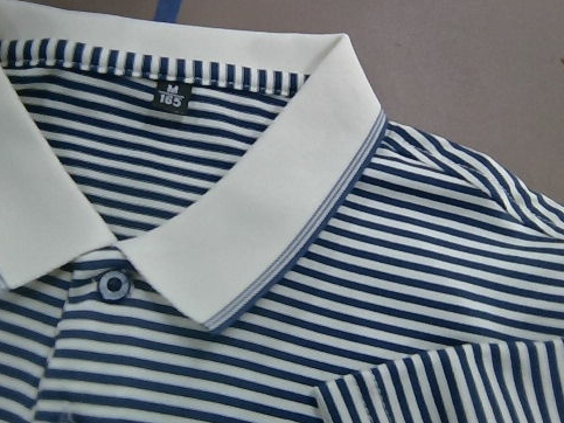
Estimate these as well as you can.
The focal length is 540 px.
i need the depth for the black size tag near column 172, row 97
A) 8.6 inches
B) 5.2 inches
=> A) 8.6 inches
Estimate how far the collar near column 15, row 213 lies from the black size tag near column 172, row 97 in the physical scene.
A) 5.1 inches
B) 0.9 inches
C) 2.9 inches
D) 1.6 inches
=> C) 2.9 inches
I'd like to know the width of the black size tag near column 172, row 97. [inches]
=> 0.5 inches
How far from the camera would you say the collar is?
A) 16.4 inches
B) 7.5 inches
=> B) 7.5 inches
